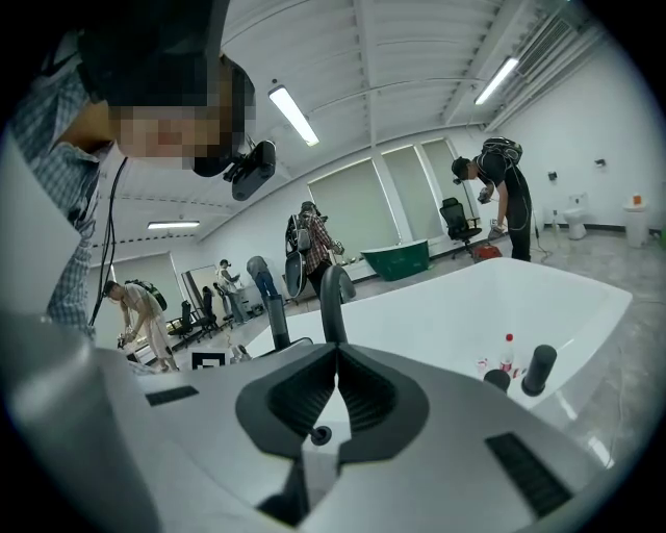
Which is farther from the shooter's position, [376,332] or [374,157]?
[374,157]

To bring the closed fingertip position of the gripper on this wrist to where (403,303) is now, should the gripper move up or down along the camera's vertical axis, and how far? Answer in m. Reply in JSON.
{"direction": "down", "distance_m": 0.139}

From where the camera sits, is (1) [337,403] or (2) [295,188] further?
(2) [295,188]

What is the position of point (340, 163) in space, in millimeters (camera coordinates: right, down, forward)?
(97, -2246, 3086)

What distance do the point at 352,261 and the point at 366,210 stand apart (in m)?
1.17

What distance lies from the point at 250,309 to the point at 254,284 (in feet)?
2.20

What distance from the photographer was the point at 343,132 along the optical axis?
2.38 m

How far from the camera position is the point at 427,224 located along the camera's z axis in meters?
2.98

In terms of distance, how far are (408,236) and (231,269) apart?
15.550ft

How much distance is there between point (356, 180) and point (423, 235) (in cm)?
186.4

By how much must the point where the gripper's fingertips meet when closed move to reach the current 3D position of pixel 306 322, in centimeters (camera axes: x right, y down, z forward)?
(-17.6, 29.0, 81.1)

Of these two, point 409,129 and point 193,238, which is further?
point 193,238

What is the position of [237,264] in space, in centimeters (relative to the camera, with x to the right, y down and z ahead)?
(-280.5, -3.3, 403.2)

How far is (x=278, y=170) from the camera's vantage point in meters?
2.64

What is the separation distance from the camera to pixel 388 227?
3.22 meters

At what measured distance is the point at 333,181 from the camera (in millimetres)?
3263

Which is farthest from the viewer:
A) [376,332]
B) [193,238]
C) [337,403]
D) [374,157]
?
[193,238]

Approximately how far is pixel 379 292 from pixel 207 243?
522.6 cm

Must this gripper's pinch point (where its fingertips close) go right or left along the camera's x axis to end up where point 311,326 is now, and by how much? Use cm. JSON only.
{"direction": "left", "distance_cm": 13.8}

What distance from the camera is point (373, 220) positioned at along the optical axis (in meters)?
3.26

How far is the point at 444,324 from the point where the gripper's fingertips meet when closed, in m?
0.68

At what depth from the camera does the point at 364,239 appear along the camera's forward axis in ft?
11.08

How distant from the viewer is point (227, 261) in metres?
3.34

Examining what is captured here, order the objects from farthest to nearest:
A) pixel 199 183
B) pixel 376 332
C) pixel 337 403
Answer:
pixel 199 183
pixel 376 332
pixel 337 403

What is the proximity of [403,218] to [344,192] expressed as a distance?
4.511 feet

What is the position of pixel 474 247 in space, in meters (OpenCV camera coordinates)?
(2.641, -0.362, 2.428)

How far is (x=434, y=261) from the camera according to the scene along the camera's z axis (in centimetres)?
281.9
